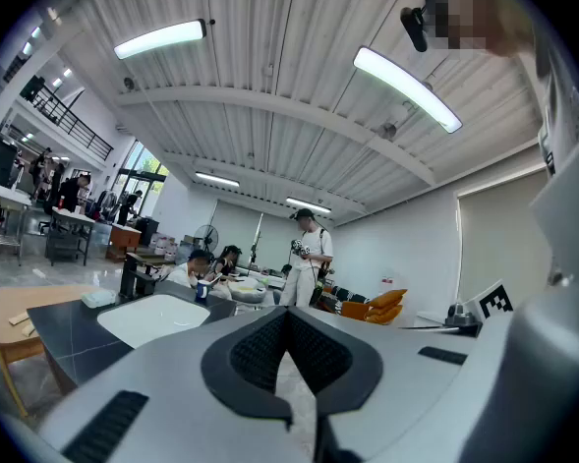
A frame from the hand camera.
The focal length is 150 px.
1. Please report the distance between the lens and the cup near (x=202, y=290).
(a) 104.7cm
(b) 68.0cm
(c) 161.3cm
(b)
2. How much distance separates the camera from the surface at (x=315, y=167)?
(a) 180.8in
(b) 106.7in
(b)
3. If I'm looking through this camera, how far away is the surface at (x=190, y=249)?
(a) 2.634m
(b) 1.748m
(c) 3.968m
(c)
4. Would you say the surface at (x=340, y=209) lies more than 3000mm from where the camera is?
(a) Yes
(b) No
(a)
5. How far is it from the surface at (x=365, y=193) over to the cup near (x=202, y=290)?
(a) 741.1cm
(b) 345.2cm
(b)
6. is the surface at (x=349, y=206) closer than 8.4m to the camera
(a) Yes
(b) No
(a)
